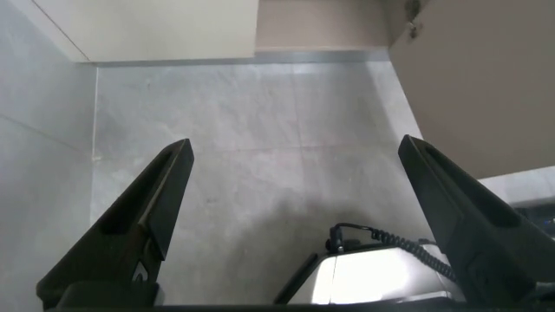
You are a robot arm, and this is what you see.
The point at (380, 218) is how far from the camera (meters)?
around 0.771m
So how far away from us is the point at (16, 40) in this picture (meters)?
around 0.476m
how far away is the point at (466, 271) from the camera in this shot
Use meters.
around 0.083m
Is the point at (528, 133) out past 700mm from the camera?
no
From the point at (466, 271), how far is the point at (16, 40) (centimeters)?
around 67.4cm
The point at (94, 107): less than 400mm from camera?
no
